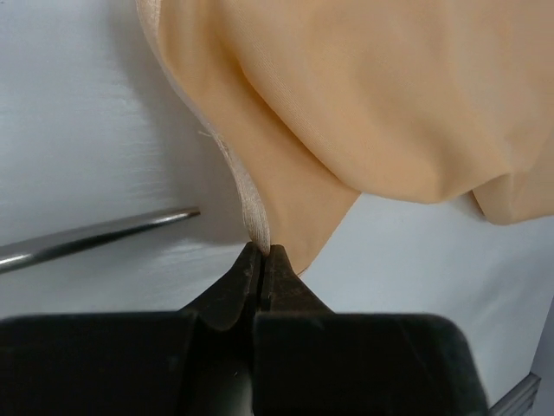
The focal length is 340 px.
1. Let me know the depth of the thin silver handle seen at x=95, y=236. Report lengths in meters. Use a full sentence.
The thin silver handle seen at x=95, y=236 has a depth from the camera of 0.132 meters.
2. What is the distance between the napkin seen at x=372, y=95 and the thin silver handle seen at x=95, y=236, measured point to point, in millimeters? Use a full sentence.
As the crow flies, the napkin seen at x=372, y=95 to the thin silver handle seen at x=95, y=236 is 156 millimeters.
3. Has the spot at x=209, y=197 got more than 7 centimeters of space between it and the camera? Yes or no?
Yes
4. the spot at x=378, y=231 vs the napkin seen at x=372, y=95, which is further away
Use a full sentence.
Of the spot at x=378, y=231 and the napkin seen at x=372, y=95, the more distant from the viewpoint is the spot at x=378, y=231.
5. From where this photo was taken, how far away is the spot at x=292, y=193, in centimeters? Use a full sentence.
The distance between the lens and the spot at x=292, y=193 is 18.1 centimeters.
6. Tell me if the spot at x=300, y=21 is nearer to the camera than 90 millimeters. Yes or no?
No
